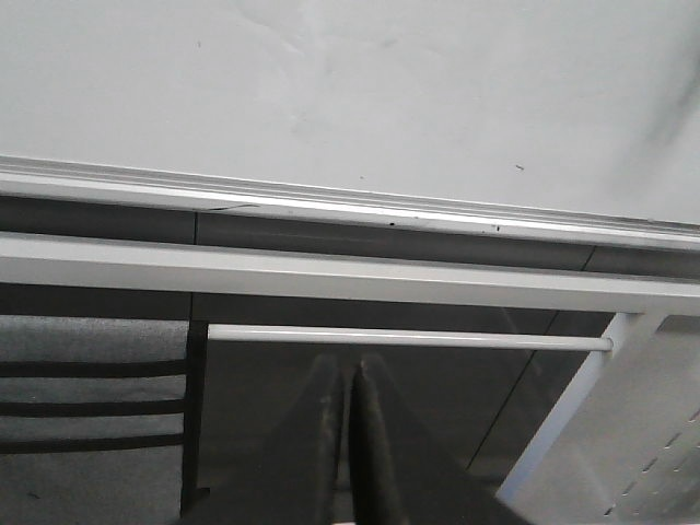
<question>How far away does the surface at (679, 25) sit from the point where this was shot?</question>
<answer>around 0.254 meters</answer>
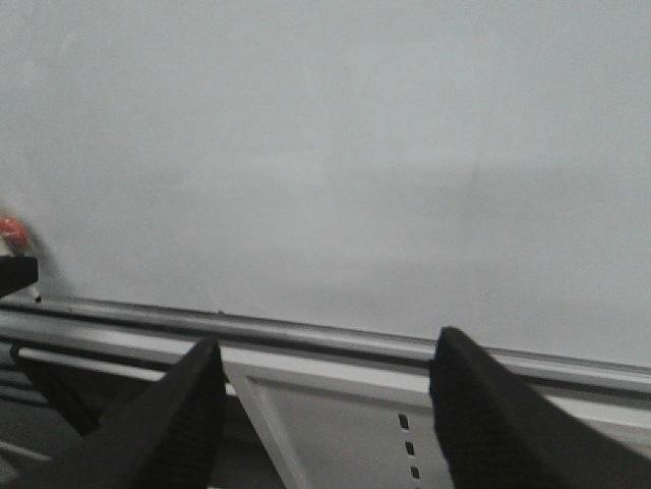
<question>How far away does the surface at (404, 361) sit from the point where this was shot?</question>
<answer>around 0.354 meters</answer>
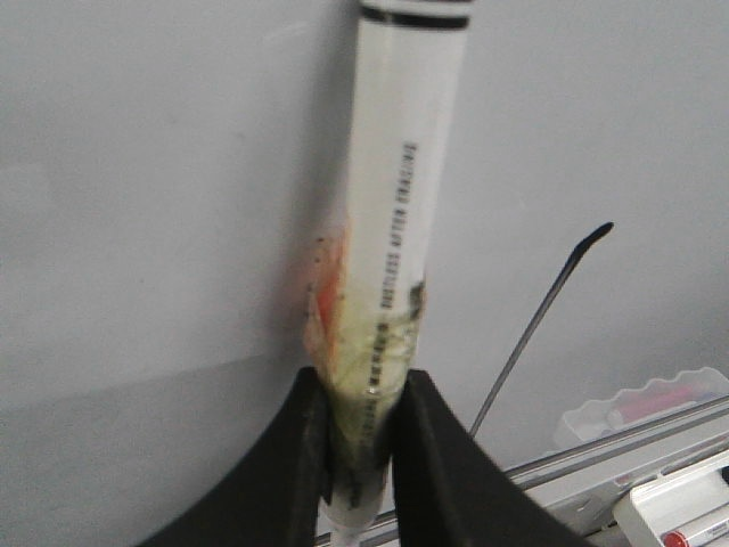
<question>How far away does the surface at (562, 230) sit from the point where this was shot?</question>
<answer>around 0.146 meters</answer>
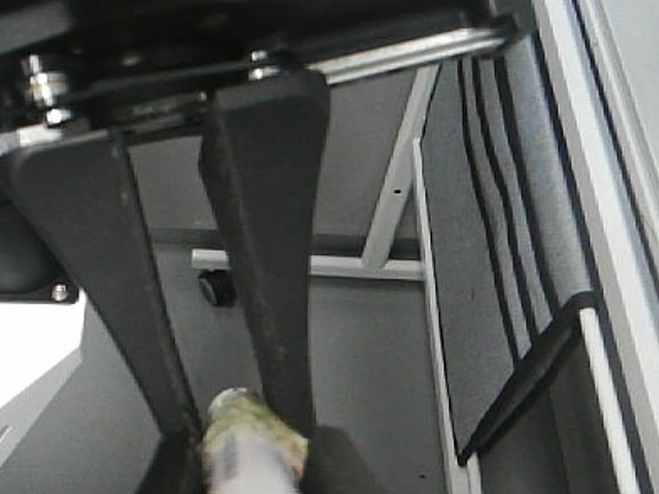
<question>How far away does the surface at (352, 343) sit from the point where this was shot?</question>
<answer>around 1.311 meters</answer>
